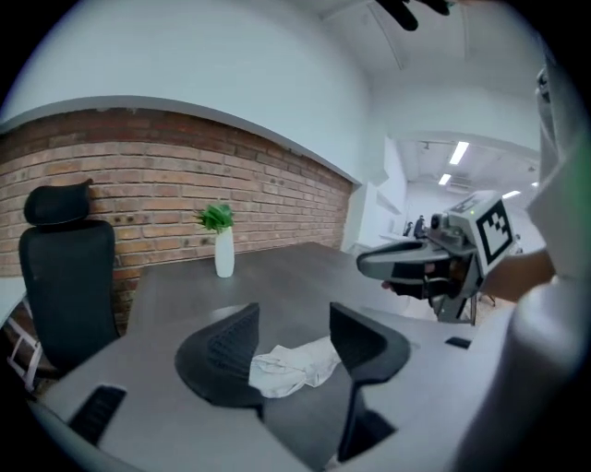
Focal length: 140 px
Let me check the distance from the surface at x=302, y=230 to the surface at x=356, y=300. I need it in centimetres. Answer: Approximately 74.0cm.
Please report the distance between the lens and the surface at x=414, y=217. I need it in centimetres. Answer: Approximately 405.9cm.
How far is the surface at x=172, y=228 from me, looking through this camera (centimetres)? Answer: Approximately 50.7cm.
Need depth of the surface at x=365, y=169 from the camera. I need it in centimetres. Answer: Approximately 144.5cm.
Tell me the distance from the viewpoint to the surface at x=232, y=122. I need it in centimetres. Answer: Approximately 49.8cm.
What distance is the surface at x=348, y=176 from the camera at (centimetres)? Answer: Approximately 126.6cm.
